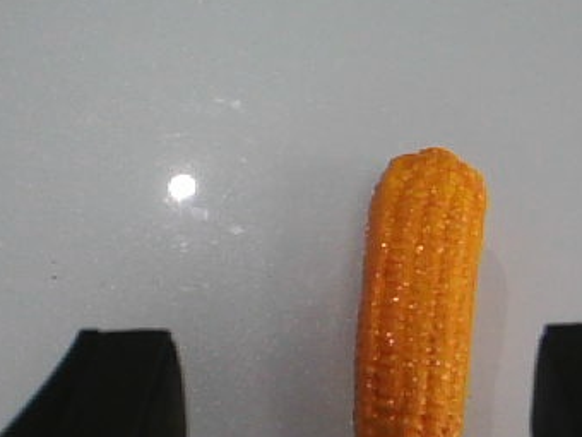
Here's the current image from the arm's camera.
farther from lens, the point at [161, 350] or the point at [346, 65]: The point at [346, 65].
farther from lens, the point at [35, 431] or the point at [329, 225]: The point at [329, 225].
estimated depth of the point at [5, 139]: 0.39m.
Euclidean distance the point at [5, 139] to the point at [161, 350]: 0.31m.
